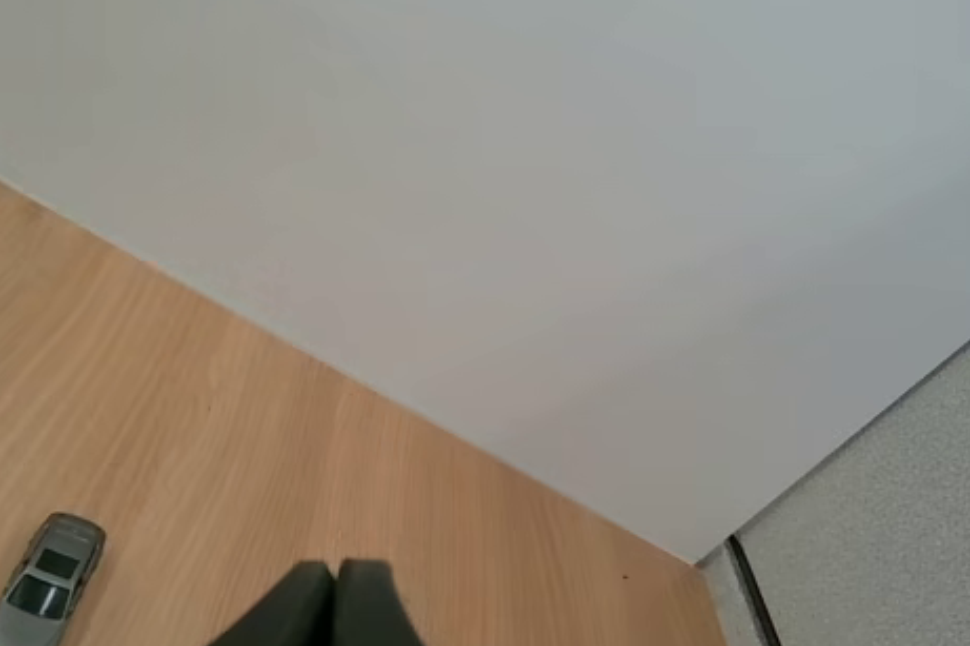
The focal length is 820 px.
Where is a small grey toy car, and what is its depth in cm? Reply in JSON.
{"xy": [32, 613], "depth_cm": 29.3}
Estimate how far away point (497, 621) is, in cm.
46.6
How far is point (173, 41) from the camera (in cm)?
42.9
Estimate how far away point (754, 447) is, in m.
0.581
